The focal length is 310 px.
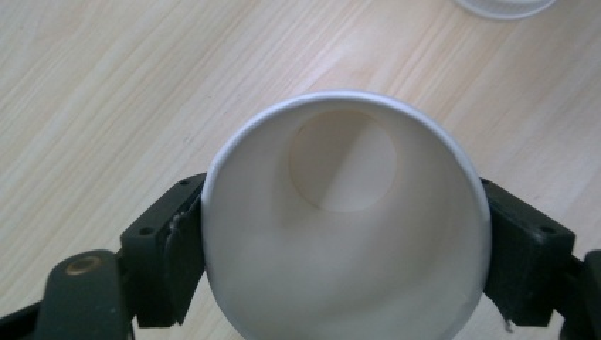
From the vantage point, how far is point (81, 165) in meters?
0.185

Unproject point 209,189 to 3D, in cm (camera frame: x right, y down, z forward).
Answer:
(-2.3, 0.5, 7.8)

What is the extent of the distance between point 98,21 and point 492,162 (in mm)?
251

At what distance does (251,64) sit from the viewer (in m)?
0.183

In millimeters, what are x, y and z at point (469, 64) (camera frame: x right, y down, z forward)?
(98, -61, 176)

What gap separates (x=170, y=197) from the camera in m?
0.077

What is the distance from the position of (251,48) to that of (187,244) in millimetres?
144

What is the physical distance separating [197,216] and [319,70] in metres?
0.131

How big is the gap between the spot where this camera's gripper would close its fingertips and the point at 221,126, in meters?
0.095

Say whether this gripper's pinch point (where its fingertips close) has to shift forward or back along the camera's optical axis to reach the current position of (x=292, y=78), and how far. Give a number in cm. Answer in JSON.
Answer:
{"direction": "forward", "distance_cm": 6.8}

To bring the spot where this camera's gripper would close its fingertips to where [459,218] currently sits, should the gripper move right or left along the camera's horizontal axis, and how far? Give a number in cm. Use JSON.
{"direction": "right", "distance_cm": 2.8}

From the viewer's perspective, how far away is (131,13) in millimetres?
189

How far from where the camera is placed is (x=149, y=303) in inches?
2.53

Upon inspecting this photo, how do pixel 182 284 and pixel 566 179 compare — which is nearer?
pixel 182 284

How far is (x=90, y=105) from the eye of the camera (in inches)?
7.37

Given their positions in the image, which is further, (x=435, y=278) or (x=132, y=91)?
(x=132, y=91)

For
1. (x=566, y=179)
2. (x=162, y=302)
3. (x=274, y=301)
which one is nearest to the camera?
(x=162, y=302)

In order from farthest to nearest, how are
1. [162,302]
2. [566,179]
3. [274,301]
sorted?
1. [566,179]
2. [274,301]
3. [162,302]

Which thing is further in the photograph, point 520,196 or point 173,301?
point 520,196

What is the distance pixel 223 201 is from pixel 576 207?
7.57 inches

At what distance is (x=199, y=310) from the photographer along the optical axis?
177mm

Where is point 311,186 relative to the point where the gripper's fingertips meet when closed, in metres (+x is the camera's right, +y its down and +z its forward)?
(-0.005, 0.000, 0.025)

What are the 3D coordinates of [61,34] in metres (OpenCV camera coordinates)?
(-0.150, -0.085, 0.191)

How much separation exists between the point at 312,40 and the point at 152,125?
10.8 centimetres

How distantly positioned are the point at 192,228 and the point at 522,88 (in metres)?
0.192

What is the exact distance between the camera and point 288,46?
0.183 m

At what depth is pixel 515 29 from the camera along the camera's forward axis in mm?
176
